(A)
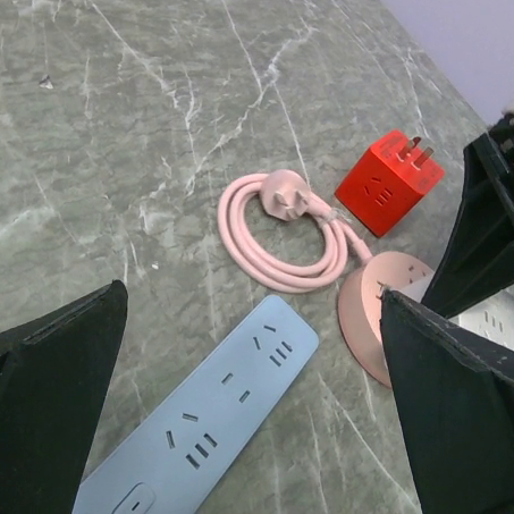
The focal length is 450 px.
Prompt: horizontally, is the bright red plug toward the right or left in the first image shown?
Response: right

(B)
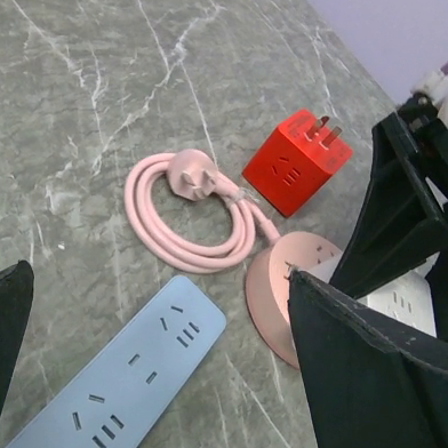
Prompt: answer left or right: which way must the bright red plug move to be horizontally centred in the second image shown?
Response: left

